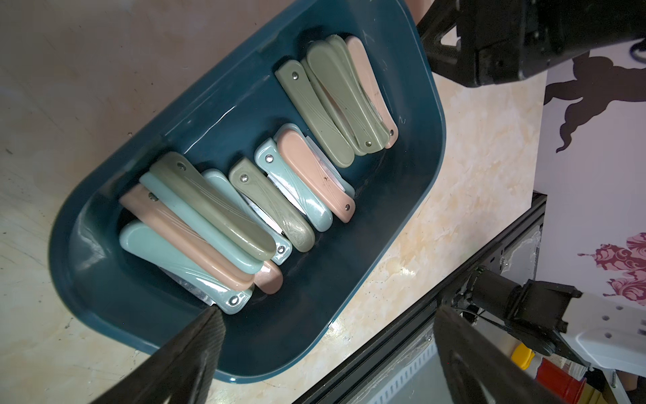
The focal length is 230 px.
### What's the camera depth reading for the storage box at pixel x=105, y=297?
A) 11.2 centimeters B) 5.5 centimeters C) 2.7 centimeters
A

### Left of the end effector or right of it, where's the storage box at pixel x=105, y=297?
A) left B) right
A

